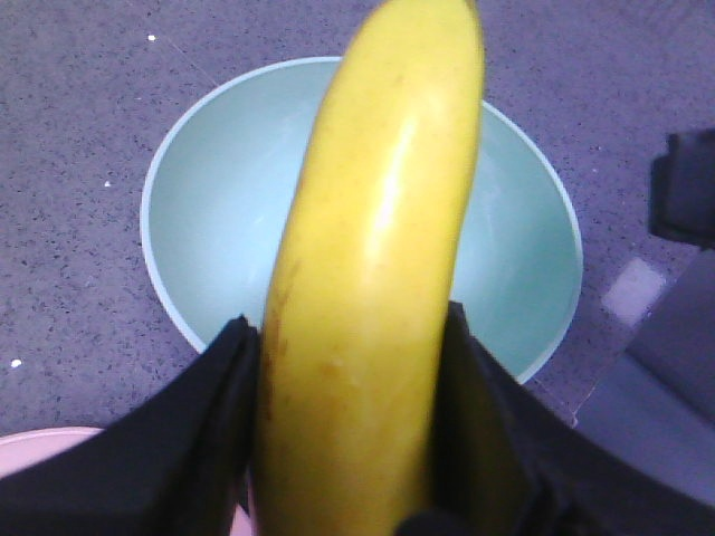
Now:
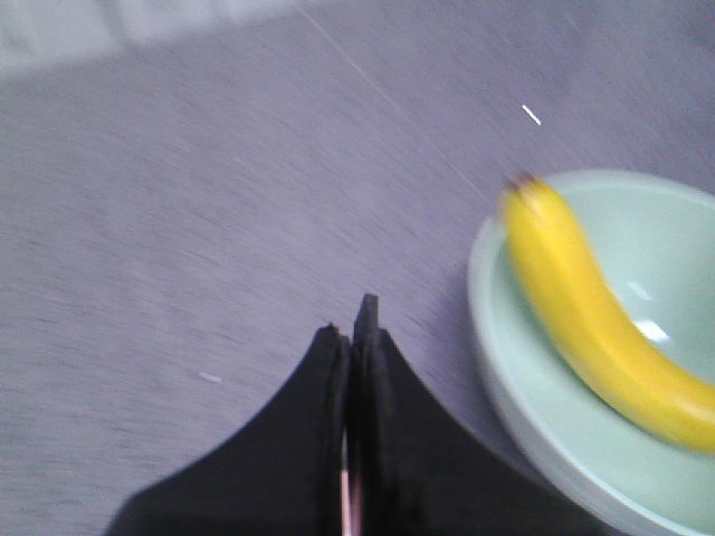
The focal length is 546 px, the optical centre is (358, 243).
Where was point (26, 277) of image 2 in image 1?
out of view
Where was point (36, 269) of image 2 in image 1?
out of view
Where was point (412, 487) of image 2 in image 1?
on the gripper
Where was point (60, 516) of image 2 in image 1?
out of view
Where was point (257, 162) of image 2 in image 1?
out of view
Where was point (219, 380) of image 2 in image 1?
out of view
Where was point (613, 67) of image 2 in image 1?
out of view
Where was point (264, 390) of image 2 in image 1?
out of view
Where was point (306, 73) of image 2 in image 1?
out of view
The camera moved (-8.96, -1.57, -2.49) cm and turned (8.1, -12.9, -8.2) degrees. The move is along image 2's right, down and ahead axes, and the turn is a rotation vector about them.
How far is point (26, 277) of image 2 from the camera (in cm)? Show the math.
Same point in image 1: out of view, so can't triangulate
Estimated depth: about 37.9 cm
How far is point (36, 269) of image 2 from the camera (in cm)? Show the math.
Same point in image 1: out of view, so can't triangulate
Estimated depth: about 38.3 cm
